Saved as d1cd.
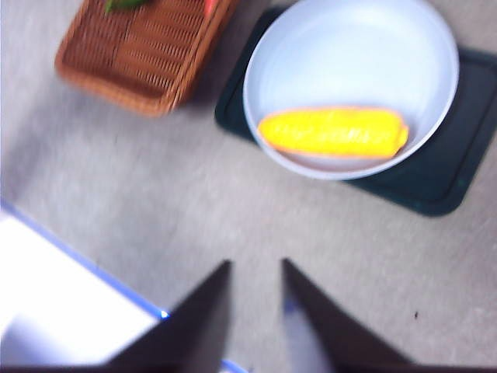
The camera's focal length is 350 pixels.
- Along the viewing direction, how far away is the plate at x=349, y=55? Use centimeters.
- ~36.5 centimetres
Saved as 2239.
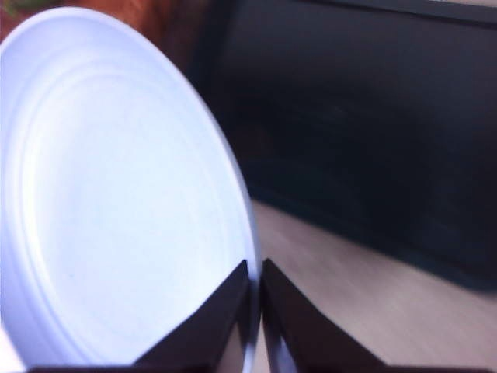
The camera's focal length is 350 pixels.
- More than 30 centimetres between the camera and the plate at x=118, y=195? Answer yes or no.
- no
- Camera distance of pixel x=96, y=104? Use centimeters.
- ~15.1 centimetres
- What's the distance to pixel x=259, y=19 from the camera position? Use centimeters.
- ~28.1 centimetres
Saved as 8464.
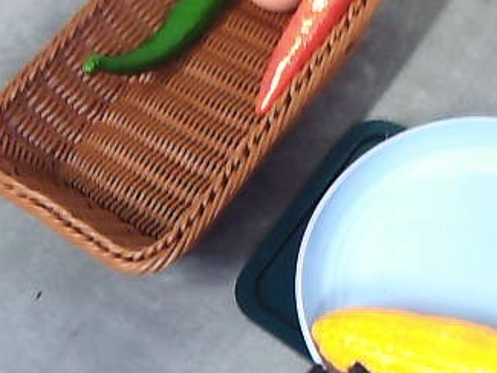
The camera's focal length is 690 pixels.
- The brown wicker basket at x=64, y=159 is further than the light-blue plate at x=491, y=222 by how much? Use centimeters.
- ~12.5 centimetres
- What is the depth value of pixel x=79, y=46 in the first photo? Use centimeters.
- ~43.9 centimetres
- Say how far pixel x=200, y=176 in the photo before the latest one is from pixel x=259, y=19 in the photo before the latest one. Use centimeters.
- ~20.0 centimetres
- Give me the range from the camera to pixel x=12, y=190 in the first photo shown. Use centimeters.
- ~49.4 centimetres
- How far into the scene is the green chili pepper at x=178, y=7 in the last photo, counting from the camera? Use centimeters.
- ~53.7 centimetres
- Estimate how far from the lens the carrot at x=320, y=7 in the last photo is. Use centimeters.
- ~45.2 centimetres
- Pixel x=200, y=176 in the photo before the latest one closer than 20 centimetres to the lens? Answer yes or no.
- yes
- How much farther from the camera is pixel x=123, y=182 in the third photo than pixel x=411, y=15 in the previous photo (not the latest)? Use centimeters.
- 26.3 centimetres
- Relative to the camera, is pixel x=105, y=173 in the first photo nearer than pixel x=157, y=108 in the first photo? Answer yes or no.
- no
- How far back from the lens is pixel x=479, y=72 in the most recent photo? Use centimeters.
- ~46.8 centimetres
